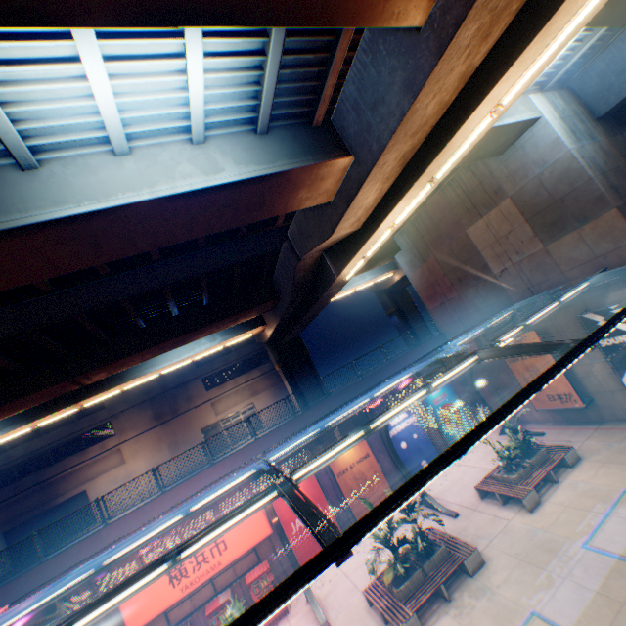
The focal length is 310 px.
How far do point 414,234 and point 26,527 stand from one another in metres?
43.5

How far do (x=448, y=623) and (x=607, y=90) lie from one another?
22035 mm

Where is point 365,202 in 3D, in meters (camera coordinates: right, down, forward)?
(1.78, -3.74, 10.63)

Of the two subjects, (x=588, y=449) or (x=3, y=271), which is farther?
(x=588, y=449)

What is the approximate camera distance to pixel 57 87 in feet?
18.4

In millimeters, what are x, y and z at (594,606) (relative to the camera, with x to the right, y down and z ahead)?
(7426, 7762, 8266)

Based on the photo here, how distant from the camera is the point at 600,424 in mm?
15602

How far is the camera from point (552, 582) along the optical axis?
9422 mm

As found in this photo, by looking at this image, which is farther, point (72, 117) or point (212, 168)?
point (212, 168)

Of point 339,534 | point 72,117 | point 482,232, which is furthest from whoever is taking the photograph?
point 482,232

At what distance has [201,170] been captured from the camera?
25.1ft

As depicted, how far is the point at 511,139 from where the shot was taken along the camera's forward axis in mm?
14031

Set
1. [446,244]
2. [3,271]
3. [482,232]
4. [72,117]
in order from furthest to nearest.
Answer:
[446,244], [482,232], [3,271], [72,117]

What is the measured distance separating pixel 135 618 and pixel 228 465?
21.6 ft

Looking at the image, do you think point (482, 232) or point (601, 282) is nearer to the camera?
point (601, 282)

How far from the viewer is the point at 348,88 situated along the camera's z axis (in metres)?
8.45

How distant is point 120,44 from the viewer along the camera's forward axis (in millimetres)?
5484

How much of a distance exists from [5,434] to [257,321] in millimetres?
15958

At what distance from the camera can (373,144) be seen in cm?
845

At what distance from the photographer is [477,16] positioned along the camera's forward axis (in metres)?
5.66

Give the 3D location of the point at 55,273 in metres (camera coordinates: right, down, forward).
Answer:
(-6.36, -0.98, 7.73)

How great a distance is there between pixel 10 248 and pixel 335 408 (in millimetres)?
16149

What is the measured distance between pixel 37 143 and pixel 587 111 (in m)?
21.2
